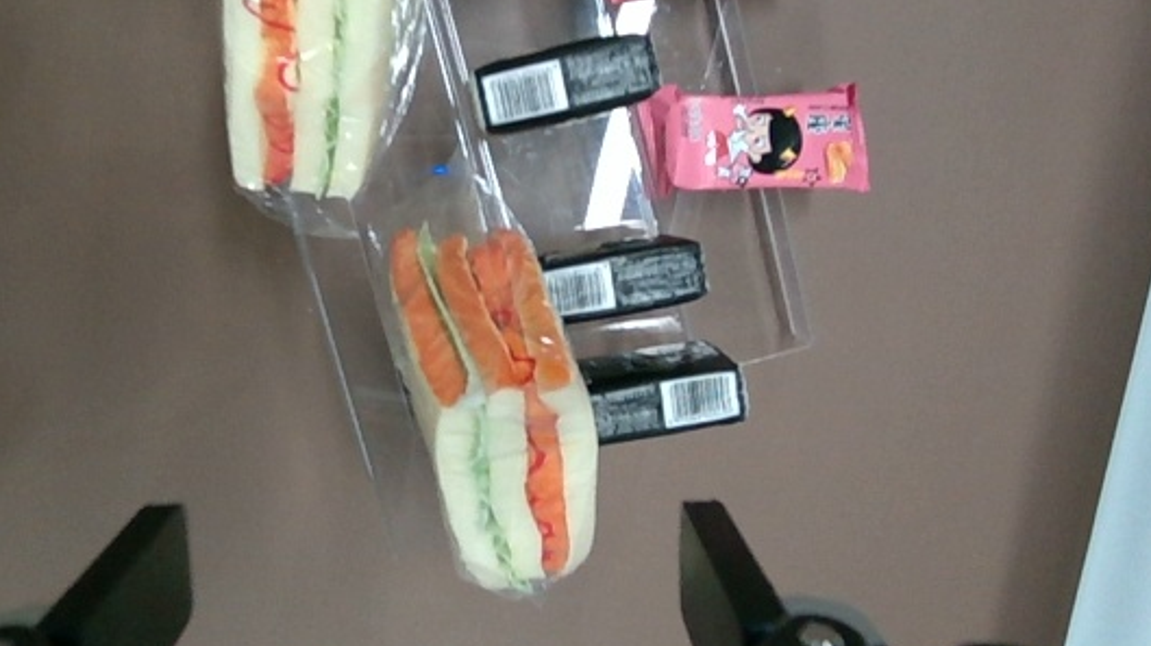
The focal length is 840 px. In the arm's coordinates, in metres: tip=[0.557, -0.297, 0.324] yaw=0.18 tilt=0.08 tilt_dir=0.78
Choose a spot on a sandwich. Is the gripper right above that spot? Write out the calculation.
Sandwich: at (486, 418)
Spot straight below the gripper: (443, 388)
Offset right in the picture ~ 0.012 m
Offset up in the picture ~ -0.008 m
Picture right, in the arm's axes = (cos(yaw), sin(yaw)) = (cos(0.18), sin(0.18)) = (0.984, 0.179)
Picture up, in the arm's axes = (-sin(yaw), cos(yaw)) = (-0.179, 0.984)
Move = offset right * picture right + offset up * picture up = 0.012 * (0.984, 0.179) + (-0.008) * (-0.179, 0.984) = (0.013, -0.006) m
New position = tip + move = (0.557, -0.297) + (0.013, -0.006) = (0.570, -0.303) m
Distance to move = sqrt(0.013**2 + (-0.006)**2) = 0.014 m
Lined up (within 0.02 m)? 0.014 < 0.02, so yes
